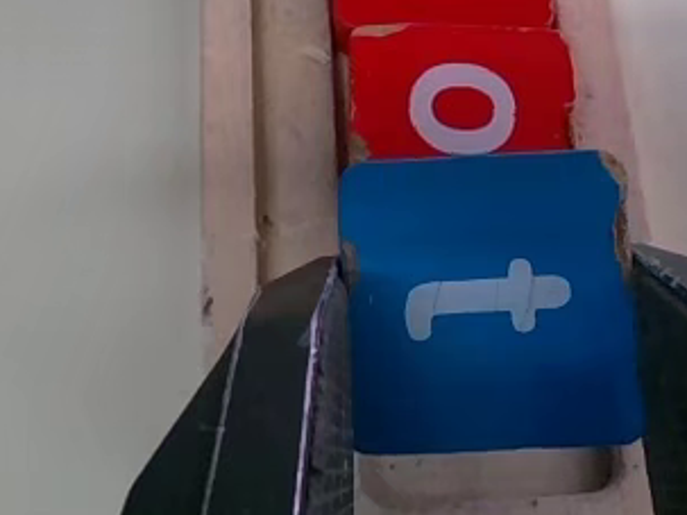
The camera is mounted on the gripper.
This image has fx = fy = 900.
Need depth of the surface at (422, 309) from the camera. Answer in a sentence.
That's 3.8 inches.
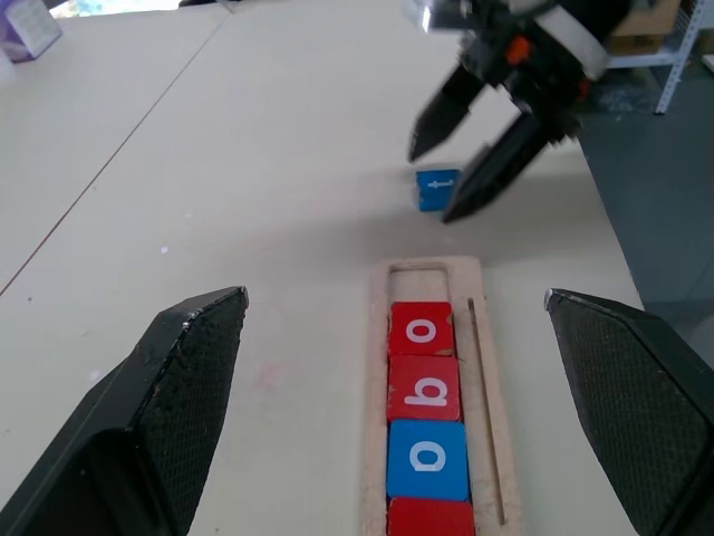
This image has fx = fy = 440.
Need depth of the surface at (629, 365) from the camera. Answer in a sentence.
That's 2.8 inches.
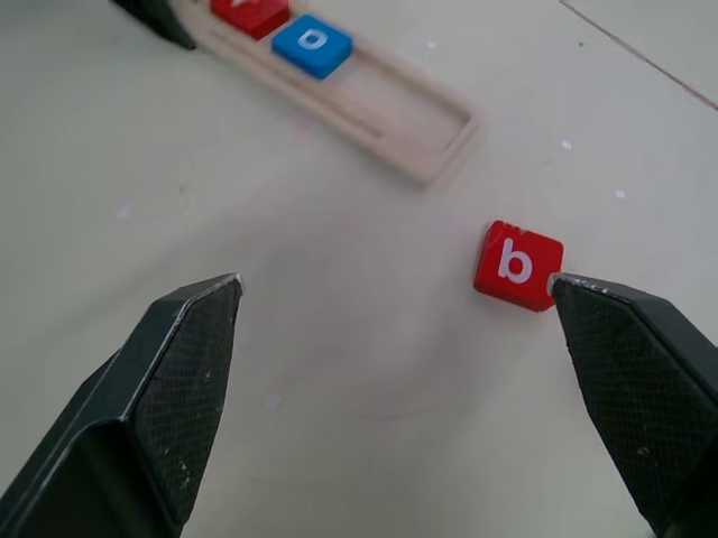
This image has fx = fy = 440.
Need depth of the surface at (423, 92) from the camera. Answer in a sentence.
That's 8.3 inches.
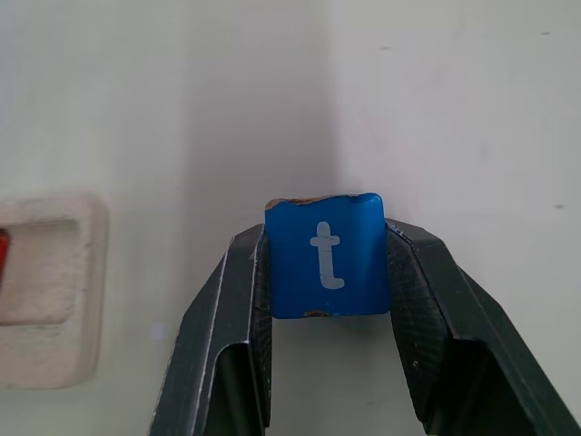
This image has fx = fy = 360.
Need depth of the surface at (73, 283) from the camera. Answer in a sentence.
That's 4.2 inches.
